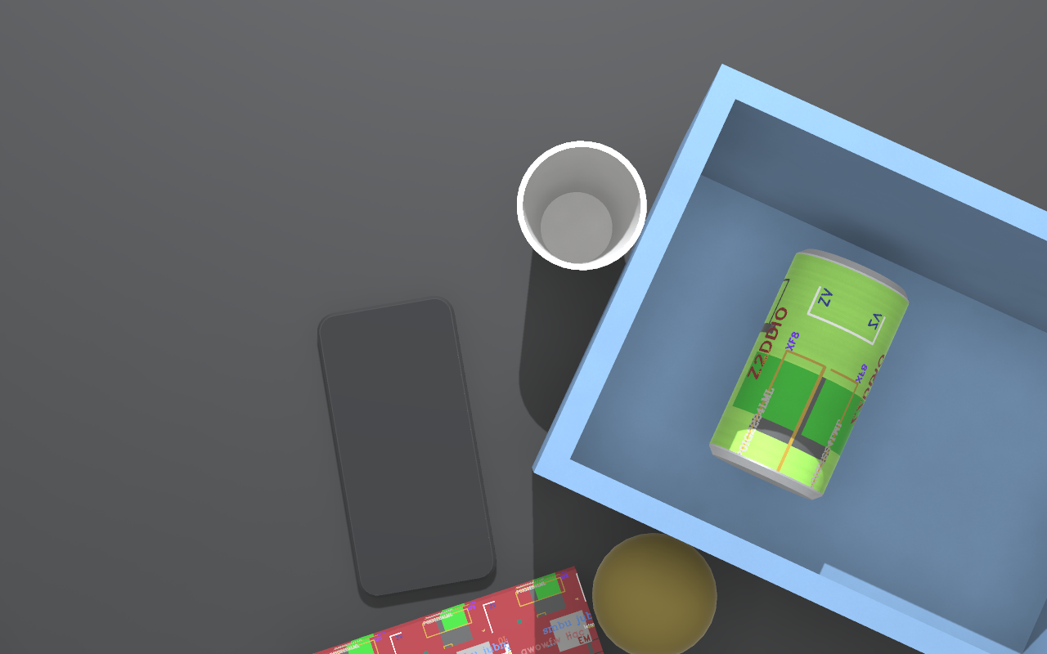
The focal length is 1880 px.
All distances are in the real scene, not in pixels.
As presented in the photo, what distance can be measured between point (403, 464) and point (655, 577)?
15.7cm

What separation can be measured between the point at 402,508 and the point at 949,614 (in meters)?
0.307

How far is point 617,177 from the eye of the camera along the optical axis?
3.220 ft

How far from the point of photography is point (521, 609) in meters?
1.012

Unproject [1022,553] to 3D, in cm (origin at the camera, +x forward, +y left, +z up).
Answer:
(103.7, -27.5, -12.5)

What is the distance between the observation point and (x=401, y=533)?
3.389ft

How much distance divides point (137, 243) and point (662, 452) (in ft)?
1.035

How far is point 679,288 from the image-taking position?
3.434 feet

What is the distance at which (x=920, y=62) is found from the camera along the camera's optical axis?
1058mm

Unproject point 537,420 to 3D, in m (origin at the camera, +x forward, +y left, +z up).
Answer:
(1.045, -0.008, -0.052)

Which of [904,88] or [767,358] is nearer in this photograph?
[767,358]

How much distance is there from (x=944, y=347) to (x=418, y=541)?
1.021ft

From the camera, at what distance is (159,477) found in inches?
41.07

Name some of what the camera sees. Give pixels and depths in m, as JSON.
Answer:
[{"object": "cup", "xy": [581, 205], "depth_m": 1.049}]

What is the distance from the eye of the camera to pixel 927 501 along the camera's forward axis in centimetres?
103.9

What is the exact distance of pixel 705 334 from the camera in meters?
1.045
